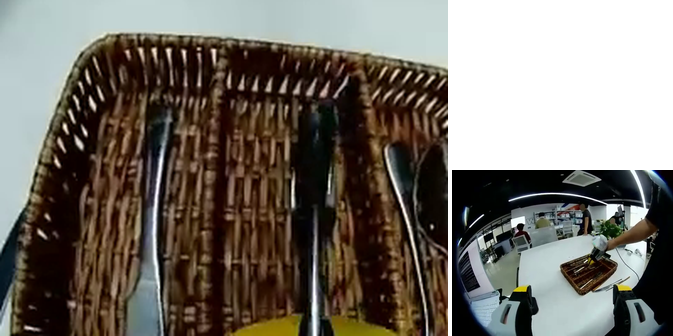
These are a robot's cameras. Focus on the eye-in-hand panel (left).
**Question:** Estimate the distance between the camera and the knife located at (147, 281).
**Answer:** 18.0 cm

**Question:** Estimate the distance between the camera and the wicker tray located at (98, 110).
**Answer:** 22.5 cm

**Question:** Estimate the distance between the camera and the spot at (368, 176).
**Answer:** 17.6 cm

**Question:** Estimate the distance between the camera and the spot at (273, 181).
**Answer:** 20.9 cm

